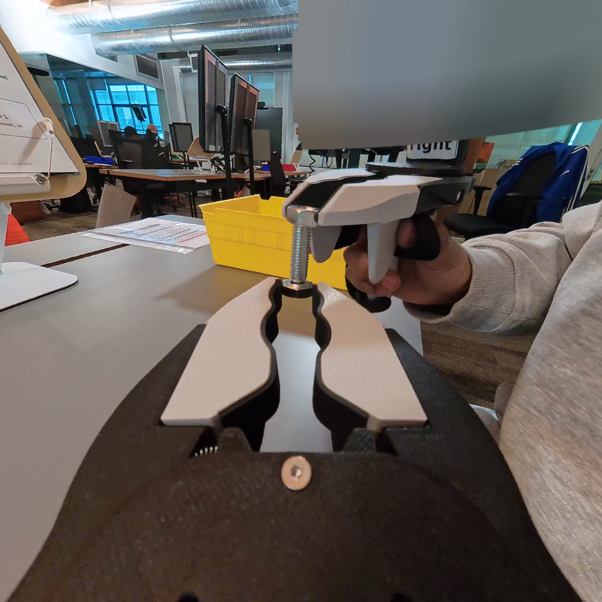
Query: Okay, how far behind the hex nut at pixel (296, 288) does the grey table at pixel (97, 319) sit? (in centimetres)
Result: 17
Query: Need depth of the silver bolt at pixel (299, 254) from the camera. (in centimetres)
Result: 13
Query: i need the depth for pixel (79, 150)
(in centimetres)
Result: 393
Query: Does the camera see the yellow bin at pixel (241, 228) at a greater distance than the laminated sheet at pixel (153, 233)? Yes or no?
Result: no
